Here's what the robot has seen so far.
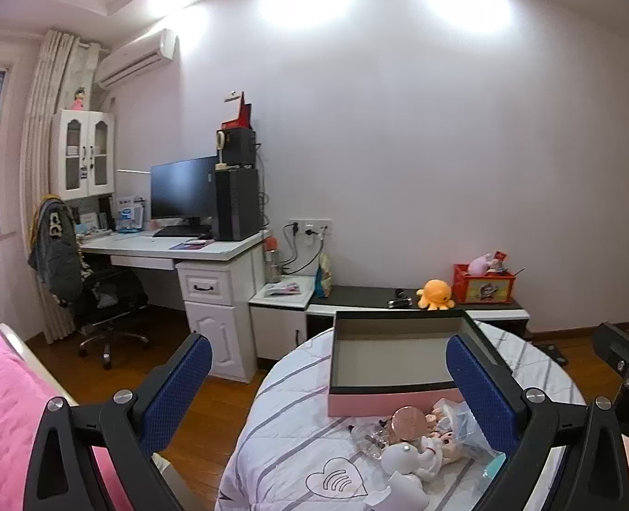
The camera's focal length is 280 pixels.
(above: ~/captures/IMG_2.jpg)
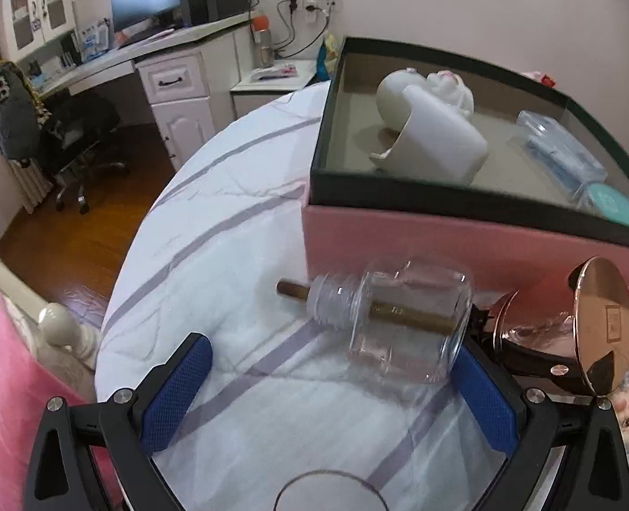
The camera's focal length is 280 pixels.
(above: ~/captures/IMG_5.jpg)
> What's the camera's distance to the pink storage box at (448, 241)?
0.09 m
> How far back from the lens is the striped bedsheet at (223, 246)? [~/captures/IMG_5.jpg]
0.13 m
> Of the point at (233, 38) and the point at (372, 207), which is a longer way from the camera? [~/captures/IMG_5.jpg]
the point at (233, 38)
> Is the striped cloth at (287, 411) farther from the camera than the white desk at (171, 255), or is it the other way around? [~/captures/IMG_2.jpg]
the white desk
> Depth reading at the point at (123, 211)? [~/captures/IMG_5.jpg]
1.19 m
